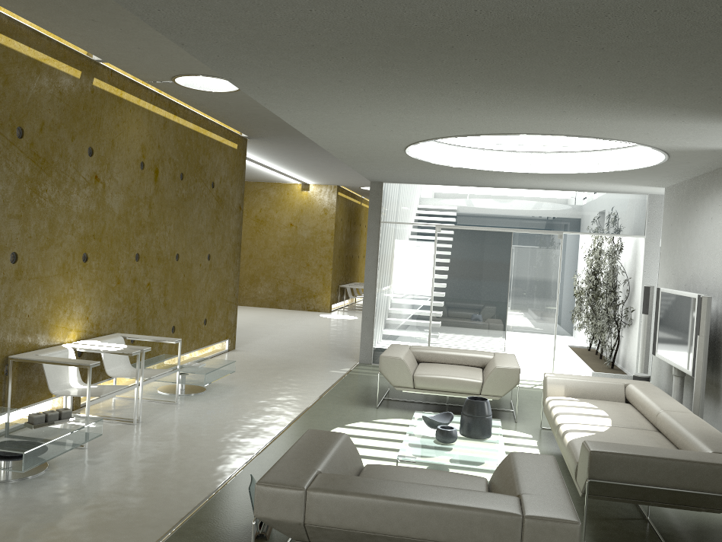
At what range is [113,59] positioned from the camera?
20.5 feet

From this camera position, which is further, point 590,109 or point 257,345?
point 257,345

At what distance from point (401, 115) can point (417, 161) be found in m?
2.46

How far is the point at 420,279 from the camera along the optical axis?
32.4 ft

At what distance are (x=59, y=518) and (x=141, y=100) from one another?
15.3ft

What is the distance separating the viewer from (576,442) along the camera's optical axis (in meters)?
4.79

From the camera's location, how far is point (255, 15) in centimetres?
300

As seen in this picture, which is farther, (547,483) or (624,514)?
(624,514)

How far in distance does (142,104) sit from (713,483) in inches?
247

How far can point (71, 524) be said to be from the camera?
3.92 meters

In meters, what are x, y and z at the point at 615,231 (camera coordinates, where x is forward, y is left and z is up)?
(9.41, -3.55, 0.55)

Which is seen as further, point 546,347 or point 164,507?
point 546,347

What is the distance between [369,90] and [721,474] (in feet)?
10.2

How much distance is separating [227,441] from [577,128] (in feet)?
12.4

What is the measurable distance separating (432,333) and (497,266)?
135cm

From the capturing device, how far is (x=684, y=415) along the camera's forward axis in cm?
514

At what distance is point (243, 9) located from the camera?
2.93 m

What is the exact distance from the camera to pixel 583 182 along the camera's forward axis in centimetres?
844

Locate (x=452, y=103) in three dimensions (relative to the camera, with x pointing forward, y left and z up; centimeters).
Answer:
(451, -61, 112)

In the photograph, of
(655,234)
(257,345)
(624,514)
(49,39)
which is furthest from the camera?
(257,345)

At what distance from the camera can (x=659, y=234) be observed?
9307mm

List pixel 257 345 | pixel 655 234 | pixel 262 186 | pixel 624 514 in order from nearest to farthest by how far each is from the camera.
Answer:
pixel 624 514 → pixel 655 234 → pixel 257 345 → pixel 262 186

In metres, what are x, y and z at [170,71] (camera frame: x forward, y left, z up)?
(6.53, 1.85, 1.94)
